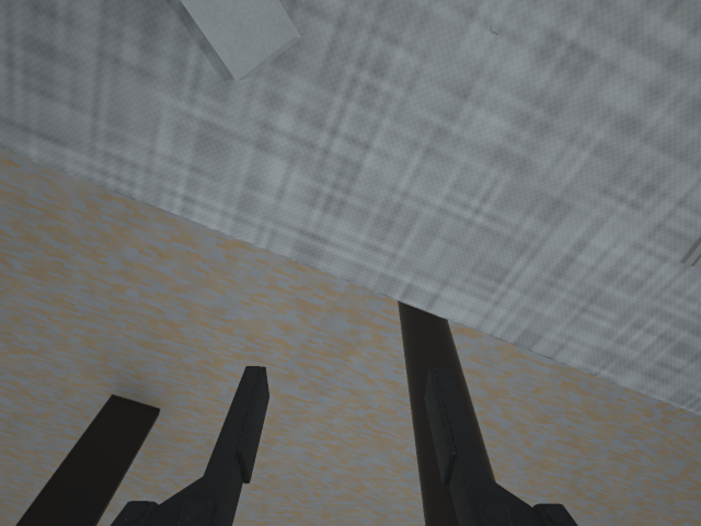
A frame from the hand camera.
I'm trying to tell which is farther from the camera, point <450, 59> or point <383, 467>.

Point <383, 467>.

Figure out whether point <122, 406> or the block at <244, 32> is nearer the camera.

The block at <244, 32>.

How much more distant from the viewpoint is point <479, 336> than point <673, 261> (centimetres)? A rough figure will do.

About 108 centimetres.

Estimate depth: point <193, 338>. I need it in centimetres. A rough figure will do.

About 129 centimetres.

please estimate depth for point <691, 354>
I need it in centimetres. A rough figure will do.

About 19 centimetres.

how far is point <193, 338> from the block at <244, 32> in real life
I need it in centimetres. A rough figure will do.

About 132 centimetres.

